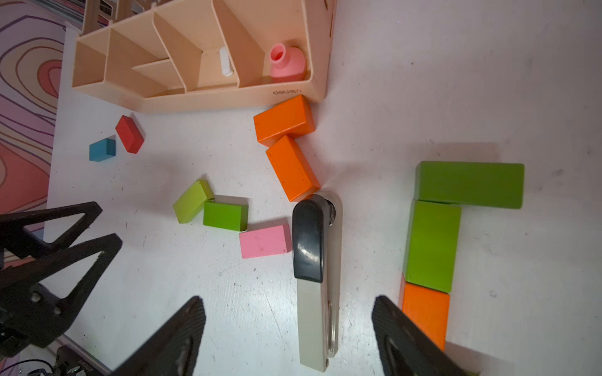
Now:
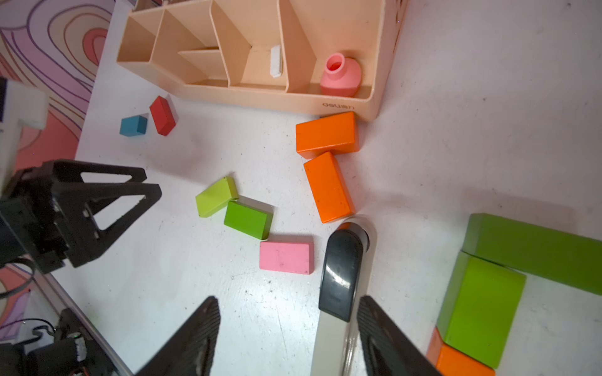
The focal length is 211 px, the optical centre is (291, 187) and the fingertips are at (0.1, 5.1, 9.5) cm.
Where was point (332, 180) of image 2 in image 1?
[293, 160]
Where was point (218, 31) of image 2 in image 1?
[164, 41]
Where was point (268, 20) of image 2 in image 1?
[210, 23]
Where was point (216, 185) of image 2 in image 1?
[190, 189]
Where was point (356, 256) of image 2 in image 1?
[317, 220]
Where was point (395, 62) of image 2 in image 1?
[334, 44]
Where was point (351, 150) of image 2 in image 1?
[307, 131]
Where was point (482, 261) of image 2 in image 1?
[427, 202]
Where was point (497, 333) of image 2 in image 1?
[446, 261]
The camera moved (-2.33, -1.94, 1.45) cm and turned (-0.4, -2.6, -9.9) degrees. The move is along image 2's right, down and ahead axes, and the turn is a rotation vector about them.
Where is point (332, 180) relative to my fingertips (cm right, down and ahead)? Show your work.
Match in image 1: (293, 160)
Lens distortion: small
With the camera's turn undone = (293, 160) rotated by (0.4, 2.6, 9.9) degrees = (307, 160)
Parallax in x = 307 - 332 = -25 px
Pixels from centre = 307 - 291 = 16 px
Depth = (focal length × move right - pixels from centre × move ahead) / parallax = (211 × (-2.33) - 16 × 1.45) / (-25) = (-491.63 - 23.2) / (-25) = -514.83 / (-25) = 20.6 cm
Right of the camera = (x - centre x) × depth / focal length = (332 - 291) × 20.6 / 211 = 4.0 cm
Down from the camera = (y - centre y) × depth / focal length = (180 - 187) × 20.6 / 211 = -0.7 cm
Offset = (right, down, depth) - fingertips = (4.0, -0.7, 20.6) - (0.1, 5.1, 9.5) = (3.9, -5.8, 11.1) cm
Would the fingertips close on that exact spot? no
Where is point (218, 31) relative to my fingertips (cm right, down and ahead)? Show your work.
Match in image 1: (164, 41)
Lens distortion: small
With the camera's turn undone = (164, 41) rotated by (0.4, 2.6, 9.9) degrees = (202, 24)
Parallax in x = 202 - 218 = -16 px
Pixels from centre = 202 - 291 = -89 px
Depth = (focal length × move right - pixels from centre × move ahead) / parallax = (211 × (-2.33) - (-89) × 1.45) / (-16) = (-491.63 - (-129.05)) / (-16) = -362.58 / (-16) = 22.7 cm
Right of the camera ≈ -7.9 cm
Down from the camera ≈ -15.7 cm
Offset = (right, down, depth) - fingertips = (-7.9, -15.7, 22.7) - (0.1, 5.1, 9.5) = (-8.0, -20.8, 13.2) cm
Would the fingertips close on that exact spot? no
